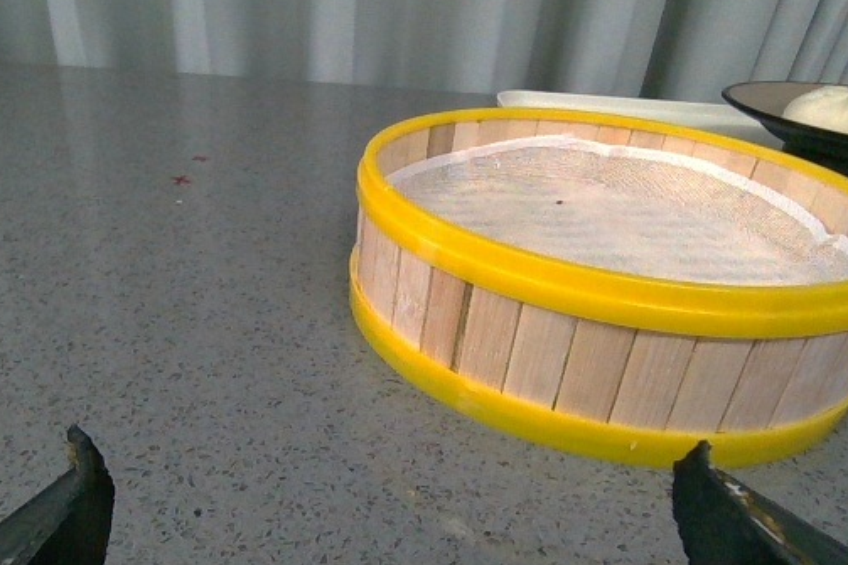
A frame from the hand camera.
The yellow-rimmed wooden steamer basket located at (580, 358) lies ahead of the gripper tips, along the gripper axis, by 10.0 centimeters.
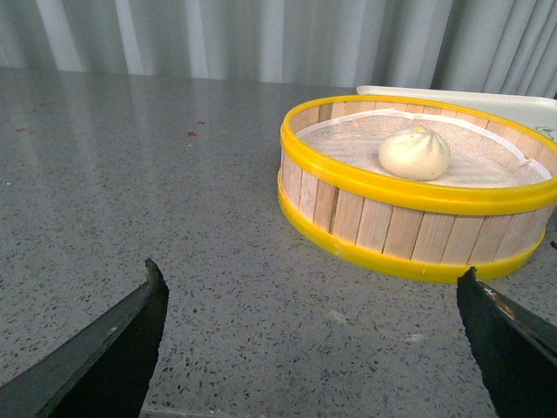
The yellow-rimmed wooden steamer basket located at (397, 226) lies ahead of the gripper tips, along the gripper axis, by 9.7 centimeters.
